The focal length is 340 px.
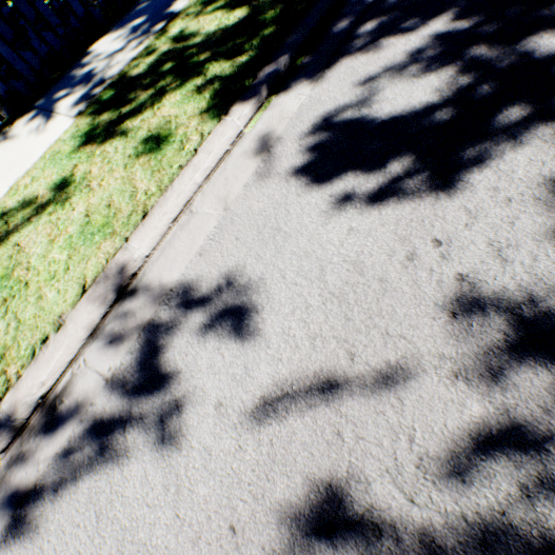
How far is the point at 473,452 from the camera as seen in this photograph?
1451 mm

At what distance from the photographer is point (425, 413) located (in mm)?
1563

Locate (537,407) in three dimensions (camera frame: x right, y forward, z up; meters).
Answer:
(1.10, 1.44, -0.54)

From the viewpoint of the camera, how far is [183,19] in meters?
3.92

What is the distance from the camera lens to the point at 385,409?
162 centimetres

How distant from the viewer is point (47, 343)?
2.32 meters

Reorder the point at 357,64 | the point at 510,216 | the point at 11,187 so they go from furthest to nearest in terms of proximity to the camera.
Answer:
the point at 11,187 → the point at 357,64 → the point at 510,216

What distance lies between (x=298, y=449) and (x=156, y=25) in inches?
196

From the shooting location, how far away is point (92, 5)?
4.54m

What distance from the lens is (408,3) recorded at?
2.91 meters

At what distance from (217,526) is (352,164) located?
221 centimetres

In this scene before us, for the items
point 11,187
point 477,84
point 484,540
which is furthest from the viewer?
point 11,187

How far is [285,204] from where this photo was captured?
2347mm

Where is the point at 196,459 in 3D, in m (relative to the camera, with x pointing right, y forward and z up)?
(-0.42, 1.80, -0.94)

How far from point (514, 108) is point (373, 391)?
1.99 metres

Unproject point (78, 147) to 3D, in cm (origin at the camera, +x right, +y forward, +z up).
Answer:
(-200, 334, 131)

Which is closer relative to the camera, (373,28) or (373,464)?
(373,464)

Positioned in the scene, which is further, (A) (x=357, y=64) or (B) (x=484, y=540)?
(A) (x=357, y=64)

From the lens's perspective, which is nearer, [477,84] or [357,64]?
[477,84]

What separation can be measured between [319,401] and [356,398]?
184 mm

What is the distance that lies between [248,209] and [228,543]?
191 centimetres

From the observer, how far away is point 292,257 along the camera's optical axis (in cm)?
214

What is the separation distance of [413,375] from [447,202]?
3.38 ft
